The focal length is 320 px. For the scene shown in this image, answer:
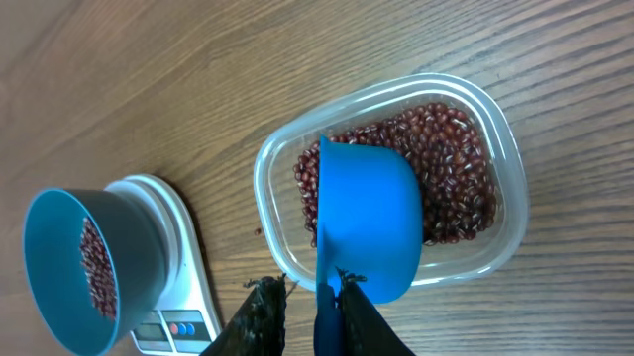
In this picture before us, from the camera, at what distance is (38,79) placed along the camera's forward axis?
19.47 inches

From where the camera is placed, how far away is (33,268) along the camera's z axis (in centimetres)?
34.7

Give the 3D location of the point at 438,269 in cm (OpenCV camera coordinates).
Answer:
(7.2, 5.4, 18.6)

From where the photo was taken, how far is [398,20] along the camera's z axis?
241 mm

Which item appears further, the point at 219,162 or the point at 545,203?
the point at 219,162

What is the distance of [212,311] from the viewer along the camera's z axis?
0.347 m

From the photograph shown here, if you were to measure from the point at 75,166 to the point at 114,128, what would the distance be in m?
0.115

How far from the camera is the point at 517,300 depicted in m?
0.223

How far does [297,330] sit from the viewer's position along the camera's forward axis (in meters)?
0.314

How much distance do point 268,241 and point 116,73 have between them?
0.332 metres

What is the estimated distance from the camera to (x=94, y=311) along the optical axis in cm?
35.9

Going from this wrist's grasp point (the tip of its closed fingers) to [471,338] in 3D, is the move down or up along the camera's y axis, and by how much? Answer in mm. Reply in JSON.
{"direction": "down", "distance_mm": 88}

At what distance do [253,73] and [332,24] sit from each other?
8.9 cm

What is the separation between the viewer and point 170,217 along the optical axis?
0.340m

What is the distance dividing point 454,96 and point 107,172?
0.445 meters

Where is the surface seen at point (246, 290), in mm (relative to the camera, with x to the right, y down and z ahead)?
(-72, 121, 339)

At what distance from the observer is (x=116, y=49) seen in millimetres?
399

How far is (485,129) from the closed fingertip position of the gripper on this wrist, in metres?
0.121

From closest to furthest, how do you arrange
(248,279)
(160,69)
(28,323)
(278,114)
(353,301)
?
(353,301) < (278,114) < (248,279) < (160,69) < (28,323)

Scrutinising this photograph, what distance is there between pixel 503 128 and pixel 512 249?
61 millimetres

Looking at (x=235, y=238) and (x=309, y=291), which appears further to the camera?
(x=235, y=238)

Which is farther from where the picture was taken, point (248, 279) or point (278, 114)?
point (248, 279)

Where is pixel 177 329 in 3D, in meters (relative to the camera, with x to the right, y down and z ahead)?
(-0.158, 0.178, 0.370)

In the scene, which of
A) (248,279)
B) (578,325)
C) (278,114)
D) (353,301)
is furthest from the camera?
(248,279)

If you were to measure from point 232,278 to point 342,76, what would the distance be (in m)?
0.237

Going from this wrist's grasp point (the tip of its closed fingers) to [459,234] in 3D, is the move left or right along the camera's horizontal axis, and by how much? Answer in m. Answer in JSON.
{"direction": "right", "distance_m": 0.090}

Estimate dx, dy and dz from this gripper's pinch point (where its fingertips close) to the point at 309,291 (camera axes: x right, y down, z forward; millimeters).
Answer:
(-4, 74, 208)
